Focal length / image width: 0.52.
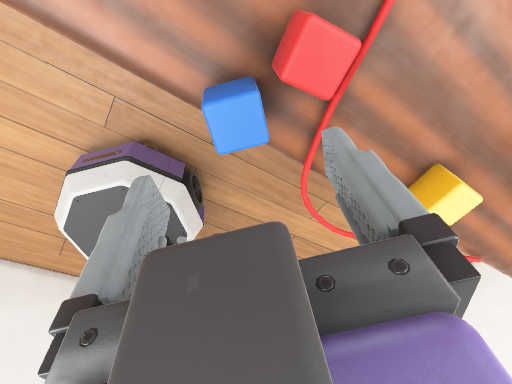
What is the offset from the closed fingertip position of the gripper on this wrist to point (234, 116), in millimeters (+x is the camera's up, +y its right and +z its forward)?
(52, -9, 74)

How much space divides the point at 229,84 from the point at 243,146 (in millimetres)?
58

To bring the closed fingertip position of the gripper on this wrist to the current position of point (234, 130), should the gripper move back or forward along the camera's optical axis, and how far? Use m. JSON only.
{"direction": "forward", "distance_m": 0.081}

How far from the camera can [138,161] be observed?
0.927 metres

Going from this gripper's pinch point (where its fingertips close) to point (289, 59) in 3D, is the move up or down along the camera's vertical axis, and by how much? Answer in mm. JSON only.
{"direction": "up", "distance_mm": 90}

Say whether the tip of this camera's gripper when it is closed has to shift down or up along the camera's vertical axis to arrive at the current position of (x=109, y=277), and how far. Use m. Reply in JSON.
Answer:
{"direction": "down", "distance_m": 0.041}

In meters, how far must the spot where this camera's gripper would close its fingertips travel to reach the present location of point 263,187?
1.104

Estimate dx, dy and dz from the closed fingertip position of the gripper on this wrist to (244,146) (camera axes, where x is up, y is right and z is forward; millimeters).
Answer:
(30, -2, 91)

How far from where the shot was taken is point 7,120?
96.9 cm

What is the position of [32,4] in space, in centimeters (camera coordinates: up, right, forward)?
(14.5, -17.3, 21.4)

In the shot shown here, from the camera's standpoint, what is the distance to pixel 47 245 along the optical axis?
1.329 metres

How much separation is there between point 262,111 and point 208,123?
47 millimetres

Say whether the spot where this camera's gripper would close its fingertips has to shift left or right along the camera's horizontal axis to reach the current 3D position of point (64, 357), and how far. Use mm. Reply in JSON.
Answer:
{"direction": "left", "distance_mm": 38}

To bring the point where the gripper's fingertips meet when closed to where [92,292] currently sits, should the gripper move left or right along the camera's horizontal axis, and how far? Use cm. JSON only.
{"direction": "left", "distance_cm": 4.7}

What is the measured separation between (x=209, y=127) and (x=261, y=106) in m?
0.047

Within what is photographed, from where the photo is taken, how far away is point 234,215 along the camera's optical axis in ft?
4.405

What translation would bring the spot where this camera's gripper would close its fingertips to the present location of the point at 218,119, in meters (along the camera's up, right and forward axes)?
(0.050, -0.023, 0.074)

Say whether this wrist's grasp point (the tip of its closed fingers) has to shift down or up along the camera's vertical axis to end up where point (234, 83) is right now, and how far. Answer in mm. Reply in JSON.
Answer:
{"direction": "up", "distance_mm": 87}

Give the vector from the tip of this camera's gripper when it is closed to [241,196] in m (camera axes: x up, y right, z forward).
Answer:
(-0.032, -0.058, 1.120)

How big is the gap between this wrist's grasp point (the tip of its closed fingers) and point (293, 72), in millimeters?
107
